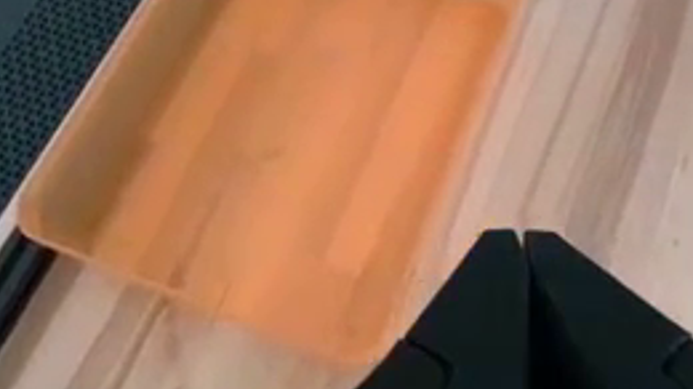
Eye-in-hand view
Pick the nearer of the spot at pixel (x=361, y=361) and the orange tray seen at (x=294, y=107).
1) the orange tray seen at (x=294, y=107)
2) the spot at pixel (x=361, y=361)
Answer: 2
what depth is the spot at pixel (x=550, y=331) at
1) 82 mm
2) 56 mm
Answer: 1
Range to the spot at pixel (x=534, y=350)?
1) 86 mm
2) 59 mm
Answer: 1
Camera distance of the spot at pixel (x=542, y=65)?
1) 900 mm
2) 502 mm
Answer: 2
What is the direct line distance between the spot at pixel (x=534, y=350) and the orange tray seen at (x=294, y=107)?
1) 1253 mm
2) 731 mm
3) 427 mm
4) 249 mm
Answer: 3
